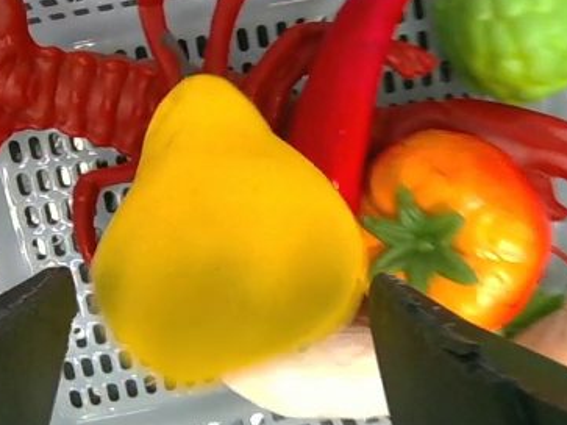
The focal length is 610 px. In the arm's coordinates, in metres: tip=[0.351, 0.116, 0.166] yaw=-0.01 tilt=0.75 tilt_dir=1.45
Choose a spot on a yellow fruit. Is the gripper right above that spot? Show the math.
Yellow fruit: at (227, 242)
Going straight down, the gripper lands at: (218, 279)
Gap right in the image: about 0.003 m
Gap up in the image: about 0.009 m
Image right, in the arm's axes = (cos(yaw), sin(yaw)) = (cos(-0.01), sin(-0.01)) = (1.000, -0.010)
Image up, in the arm's axes = (-sin(yaw), cos(yaw)) = (0.010, 1.000)
Move = gap right * image right + gap up * image up = 0.003 * (1.000, -0.010) + 0.009 * (0.010, 1.000) = (0.003, 0.009) m
New position = tip + move = (0.351, 0.116) + (0.003, 0.009) = (0.354, 0.125) m
Length of the move = sqrt(0.003^2 + 0.009^2) = 0.009 m
Lined up (within 0.02 m)? 0.009 < 0.02, so yes
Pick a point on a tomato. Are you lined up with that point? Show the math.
Tomato: at (461, 219)
Going straight down, the gripper lands at: (218, 279)
Gap right in the image: about 0.087 m
Gap up in the image: about 0.009 m
Image right, in the arm's axes = (cos(yaw), sin(yaw)) = (cos(-0.01), sin(-0.01)) = (1.000, -0.010)
Image up, in the arm's axes = (-sin(yaw), cos(yaw)) = (0.010, 1.000)
Move = gap right * image right + gap up * image up = 0.087 * (1.000, -0.010) + 0.009 * (0.010, 1.000) = (0.087, 0.008) m
New position = tip + move = (0.351, 0.116) + (0.087, 0.008) = (0.438, 0.124) m
Length of the move = sqrt(0.087^2 + 0.008^2) = 0.087 m
Lined up (within 0.02 m)? 0.087 >= 0.02, so no
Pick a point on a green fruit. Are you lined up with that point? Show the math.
Green fruit: at (531, 0)
Going straight down, the gripper lands at: (218, 279)
Gap right in the image: about 0.118 m
Gap up in the image: about 0.086 m
Image right, in the arm's axes = (cos(yaw), sin(yaw)) = (cos(-0.01), sin(-0.01)) = (1.000, -0.010)
Image up, in the arm's axes = (-sin(yaw), cos(yaw)) = (0.010, 1.000)
Move = gap right * image right + gap up * image up = 0.118 * (1.000, -0.010) + 0.086 * (0.010, 1.000) = (0.119, 0.085) m
New position = tip + move = (0.351, 0.116) + (0.119, 0.085) = (0.470, 0.201) m
Length of the move = sqrt(0.119^2 + 0.085^2) = 0.146 m
Lined up (within 0.02 m)? 0.146 >= 0.02, so no
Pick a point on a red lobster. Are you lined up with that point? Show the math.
Red lobster: at (24, 86)
Going straight down, the gripper lands at: (218, 279)
Gap right in the image: about -0.067 m
Gap up in the image: about 0.054 m
Image right, in the arm's axes = (cos(yaw), sin(yaw)) = (cos(-0.01), sin(-0.01)) = (1.000, -0.010)
Image up, in the arm's axes = (-sin(yaw), cos(yaw)) = (0.010, 1.000)
Move = gap right * image right + gap up * image up = -0.067 * (1.000, -0.010) + 0.054 * (0.010, 1.000) = (-0.066, 0.055) m
New position = tip + move = (0.351, 0.116) + (-0.066, 0.055) = (0.285, 0.171) m
Length of the move = sqrt((-0.066)^2 + 0.055^2) = 0.086 m
Lined up (within 0.02 m)? 0.086 >= 0.02, so no
